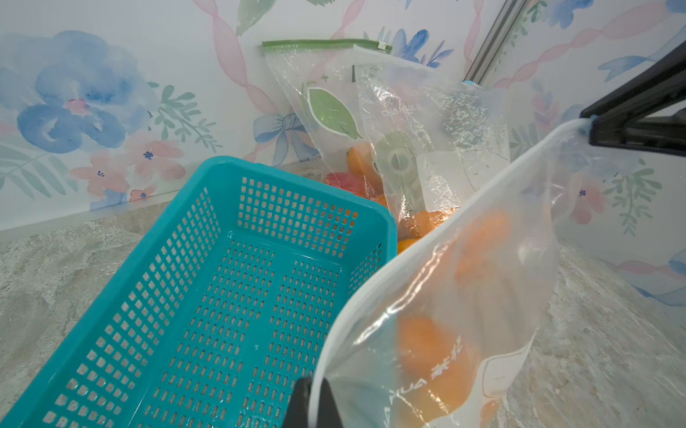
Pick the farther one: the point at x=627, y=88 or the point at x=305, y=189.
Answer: point at x=305, y=189
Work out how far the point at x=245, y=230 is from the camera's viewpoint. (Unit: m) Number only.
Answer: 0.426
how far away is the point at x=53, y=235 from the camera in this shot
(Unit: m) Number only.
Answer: 0.348
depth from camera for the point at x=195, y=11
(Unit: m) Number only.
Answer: 0.341
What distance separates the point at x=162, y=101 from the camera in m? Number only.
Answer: 0.378
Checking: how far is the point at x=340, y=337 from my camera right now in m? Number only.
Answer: 0.091
